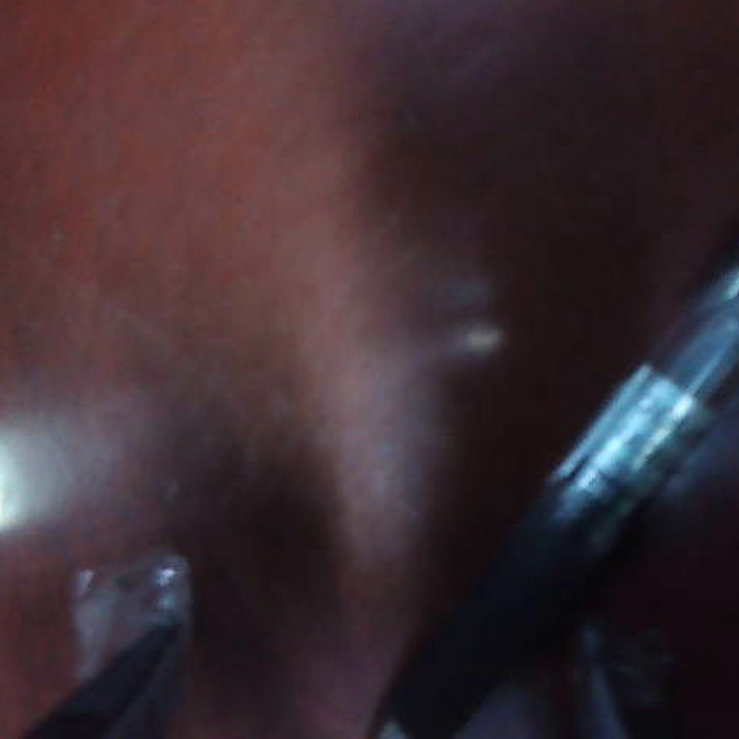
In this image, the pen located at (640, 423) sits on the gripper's right.
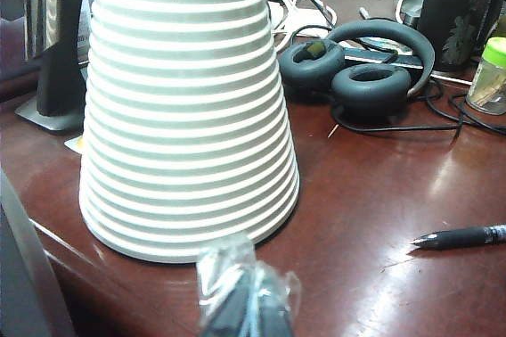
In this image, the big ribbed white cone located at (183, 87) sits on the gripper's left.
